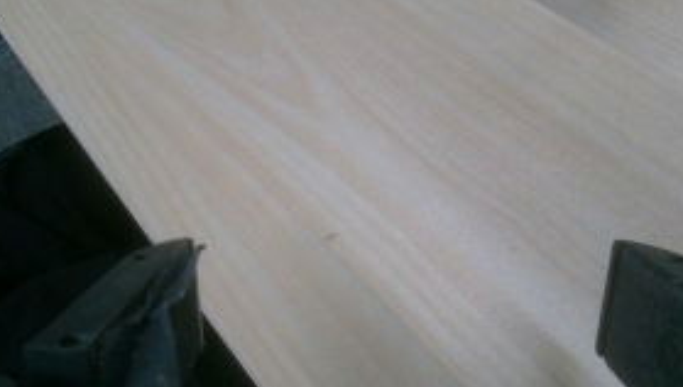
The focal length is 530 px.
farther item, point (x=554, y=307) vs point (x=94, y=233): point (x=94, y=233)
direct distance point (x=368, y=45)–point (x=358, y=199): 6 centimeters
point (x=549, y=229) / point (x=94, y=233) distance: 24 centimeters
